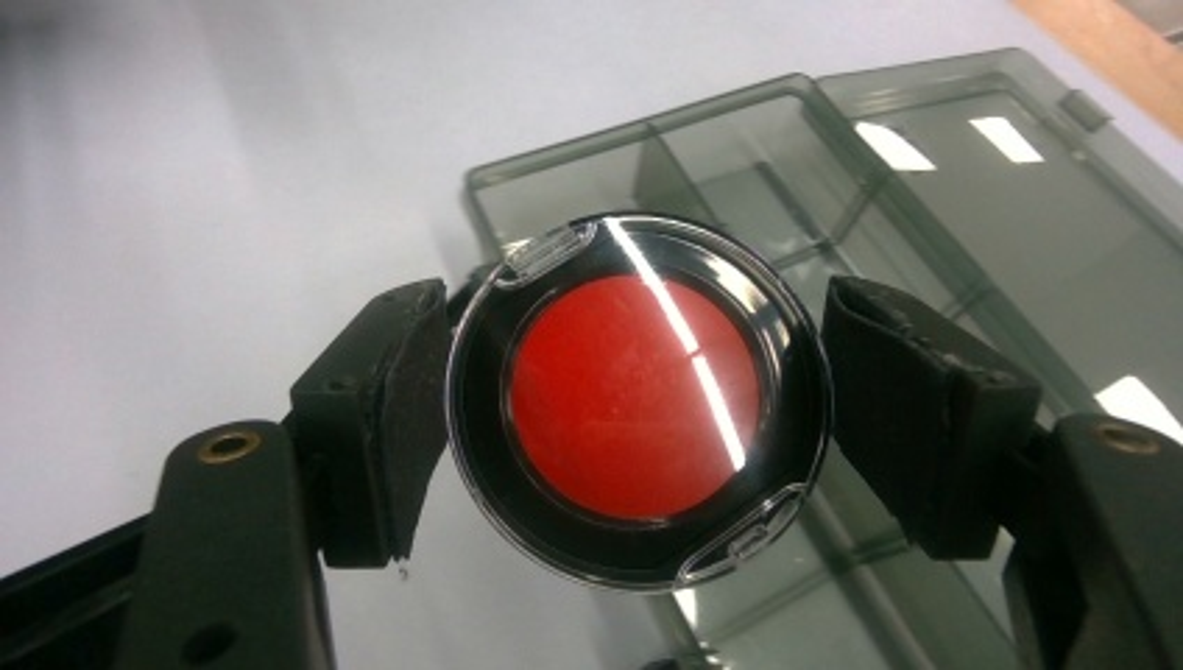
> Planning a pinch grasp on the round compact @ (634, 400): how wide is it, in mm? Answer in JSON.
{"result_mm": 54}
